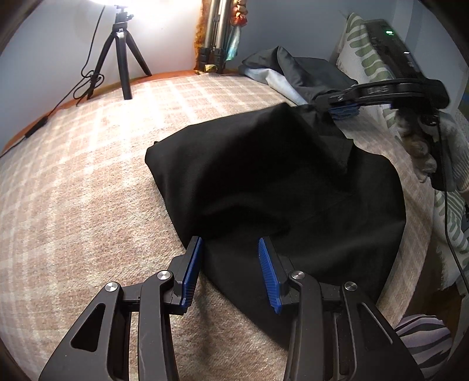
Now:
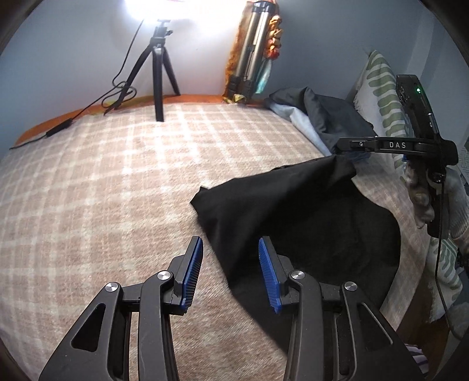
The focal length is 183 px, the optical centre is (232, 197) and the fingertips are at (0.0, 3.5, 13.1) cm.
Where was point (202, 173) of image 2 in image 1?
[164, 136]
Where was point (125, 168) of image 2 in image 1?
[90, 145]
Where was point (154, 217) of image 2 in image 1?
[112, 184]
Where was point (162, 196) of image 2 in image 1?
[122, 163]
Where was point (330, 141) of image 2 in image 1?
[308, 94]
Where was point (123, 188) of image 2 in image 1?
[87, 163]
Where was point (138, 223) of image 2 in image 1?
[97, 193]
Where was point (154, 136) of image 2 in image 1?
[120, 113]
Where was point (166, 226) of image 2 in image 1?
[123, 190]
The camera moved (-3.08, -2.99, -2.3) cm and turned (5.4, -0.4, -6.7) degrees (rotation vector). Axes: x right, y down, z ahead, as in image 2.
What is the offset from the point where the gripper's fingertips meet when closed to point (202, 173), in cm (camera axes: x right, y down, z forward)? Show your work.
In image 1: (164, 136)
Lens distortion: too large to triangulate
Depth by eye ≈ 21.5 cm
Right of the camera = (x - centre x) · depth / focal length = (202 - 232) · 21.5 / 183 = -3.5 cm
Down from the camera = (y - centre y) · depth / focal length = (173 - 197) · 21.5 / 183 = -2.8 cm
Offset = (right, down, depth) - fingertips = (-3.5, -2.8, 21.5) - (0.0, 3.5, 13.1) = (-3.5, -6.3, 8.4) cm
Would closing now pinch that exact spot? no
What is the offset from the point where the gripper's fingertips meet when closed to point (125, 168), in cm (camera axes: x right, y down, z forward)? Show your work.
In image 1: (90, 145)
Lens distortion: too large to triangulate
Depth by eye ≈ 19.3 cm
Right of the camera ≈ -13.1 cm
Down from the camera ≈ -3.6 cm
Offset = (right, down, depth) - fingertips = (-13.1, -3.6, 19.3) - (0.0, 3.5, 13.1) = (-13.1, -7.1, 6.2) cm
Would closing now pinch that exact spot? no
